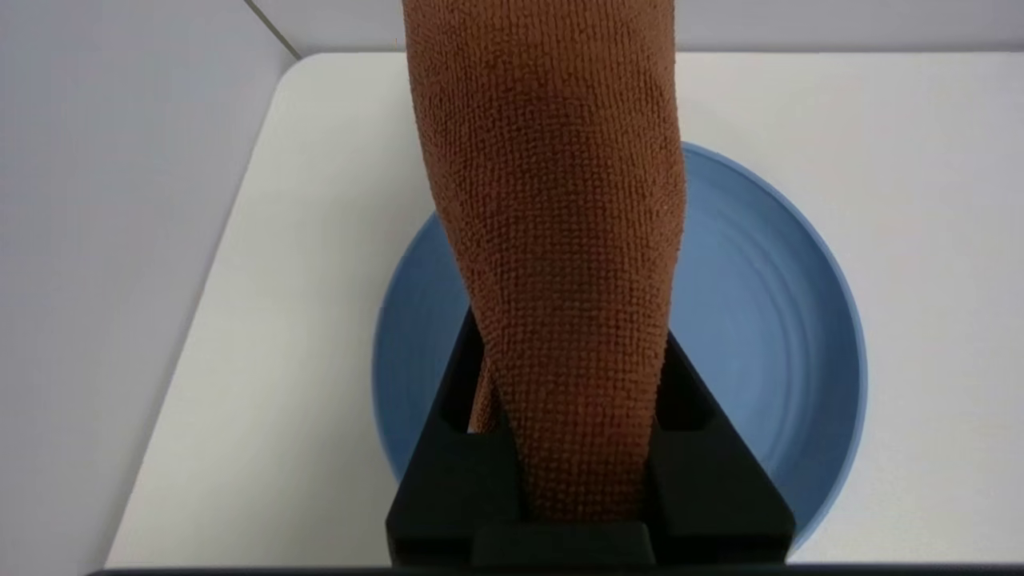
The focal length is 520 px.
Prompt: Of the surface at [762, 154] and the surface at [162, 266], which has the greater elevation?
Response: The surface at [162, 266]

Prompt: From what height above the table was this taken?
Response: 244 millimetres

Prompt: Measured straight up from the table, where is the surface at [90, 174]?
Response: 80 millimetres

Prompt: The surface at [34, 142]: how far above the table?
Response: 105 millimetres

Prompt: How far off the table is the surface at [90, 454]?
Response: 22 millimetres

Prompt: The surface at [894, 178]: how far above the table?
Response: 0 millimetres

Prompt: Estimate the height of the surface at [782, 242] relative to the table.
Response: 17 millimetres

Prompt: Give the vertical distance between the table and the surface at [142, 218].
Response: 47 millimetres

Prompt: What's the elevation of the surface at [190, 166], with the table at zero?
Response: 34 millimetres

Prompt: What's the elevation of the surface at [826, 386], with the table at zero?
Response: 18 millimetres

